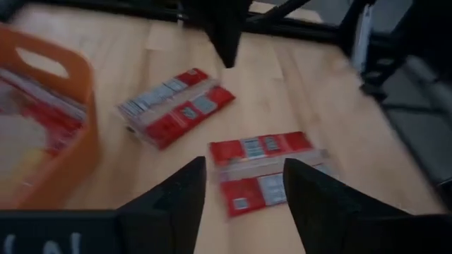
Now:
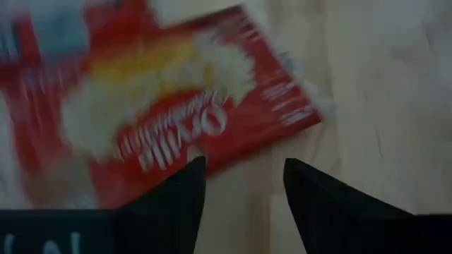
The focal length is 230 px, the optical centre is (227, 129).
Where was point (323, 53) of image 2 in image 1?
[329, 143]
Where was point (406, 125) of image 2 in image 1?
[374, 172]
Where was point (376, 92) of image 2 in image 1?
[357, 158]
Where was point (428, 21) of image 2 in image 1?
[368, 119]
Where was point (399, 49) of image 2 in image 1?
[360, 135]
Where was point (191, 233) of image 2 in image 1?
on the gripper
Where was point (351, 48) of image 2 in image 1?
[339, 138]
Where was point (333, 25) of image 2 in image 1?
[328, 128]
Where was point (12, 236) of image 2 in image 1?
on the gripper
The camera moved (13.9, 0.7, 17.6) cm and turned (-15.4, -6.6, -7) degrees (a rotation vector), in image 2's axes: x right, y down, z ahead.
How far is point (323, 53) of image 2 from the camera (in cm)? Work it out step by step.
In image 1: (329, 143)
Lens distortion: small
Corrected for the turn = (329, 143) rotated by (15.4, 6.6, 7) degrees = (365, 95)
Disparity in x = 365 − 323 = 42 px
Pixels from centre = 365 − 227 = 138 px
Depth = (focal length × move right − pixels from centre × move ahead) ÷ disparity = (230 × 13.9 − 138 × 17.6) ÷ 42 = (3197 − 2428.8) ÷ 42 = 768.2 ÷ 42 = 18.3 cm
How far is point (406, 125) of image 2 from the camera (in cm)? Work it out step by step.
In image 1: (374, 172)
Lens distortion: small
Corrected for the turn = (374, 172) rotated by (15.4, 6.6, 7) degrees = (407, 131)
Disparity in y = 131 − 125 = 6 px, too small to triangulate
Estimated depth ≈ 16.5 cm
